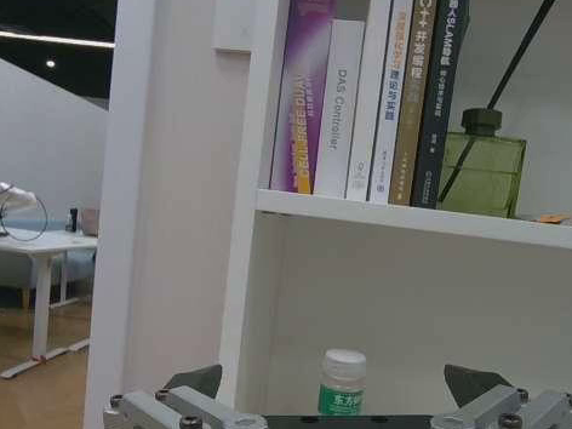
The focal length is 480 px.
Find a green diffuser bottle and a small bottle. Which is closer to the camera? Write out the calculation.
Green diffuser bottle: at (481, 182), depth ≈ 50.5 cm
Small bottle: at (344, 367), depth ≈ 43.6 cm
Depths: 43.6 < 50.5
Closer: small bottle
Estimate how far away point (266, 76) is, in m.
0.396
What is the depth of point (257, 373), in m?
0.558
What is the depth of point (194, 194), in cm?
66.0
